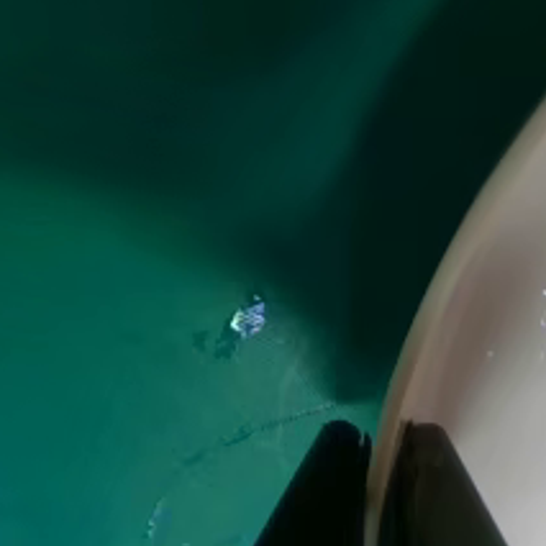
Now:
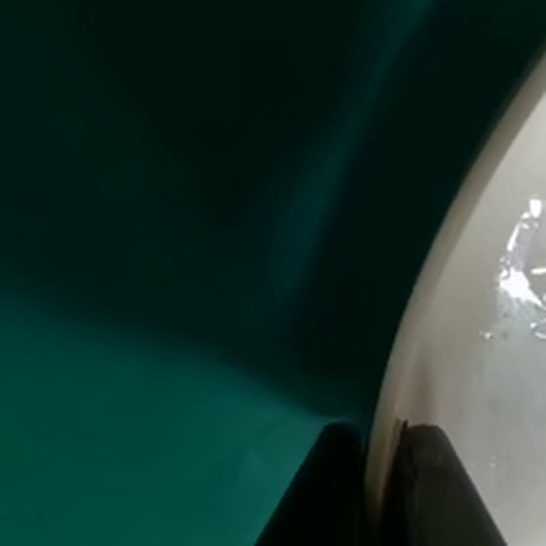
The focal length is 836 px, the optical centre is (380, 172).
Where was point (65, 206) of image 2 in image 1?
[236, 149]
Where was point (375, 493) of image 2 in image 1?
on the gripper
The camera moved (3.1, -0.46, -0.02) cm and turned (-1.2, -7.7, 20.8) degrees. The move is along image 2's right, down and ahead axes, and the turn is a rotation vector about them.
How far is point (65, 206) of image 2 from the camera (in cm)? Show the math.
Same point in image 1: (236, 149)
Lens distortion: small
With the camera's turn undone = (236, 149) rotated by (1.2, 7.7, -20.8) degrees = (345, 164)
Shift in x = 345 - 65 = 280 px
Pixels from centre = 345 - 380 = -35 px
Depth = (focal length · move right - pixels from centre · move ahead) / shift = (836 · 3.1 - (-35) · (-0.02)) / 280 = (2591.6 - 0.7) / 280 = 2590.9 / 280 = 9.3 cm
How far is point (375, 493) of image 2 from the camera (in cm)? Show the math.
Same point in image 1: it moves with the camera, so can't triangulate
Depth by eye ≈ 8.9 cm
